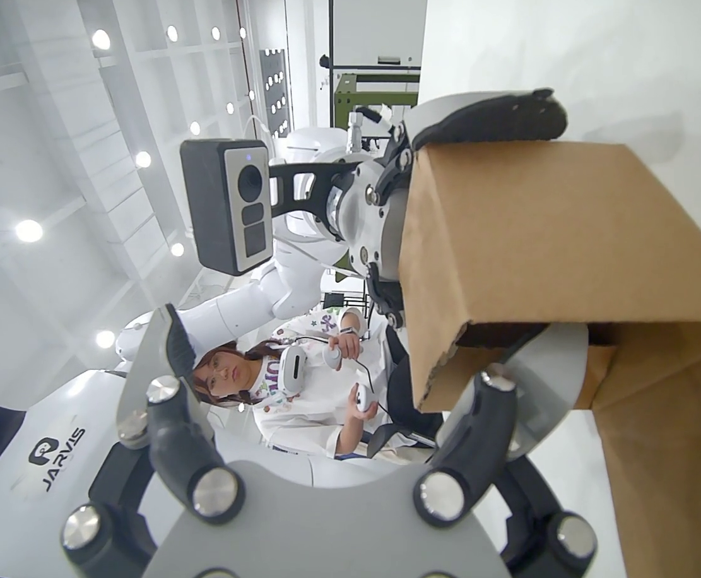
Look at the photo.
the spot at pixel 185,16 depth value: 4626mm
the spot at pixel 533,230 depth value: 83mm
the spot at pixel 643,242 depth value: 78mm
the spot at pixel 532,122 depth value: 105mm
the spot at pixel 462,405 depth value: 77mm
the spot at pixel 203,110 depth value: 5340mm
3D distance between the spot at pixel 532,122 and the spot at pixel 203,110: 6761mm
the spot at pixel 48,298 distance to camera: 3546mm
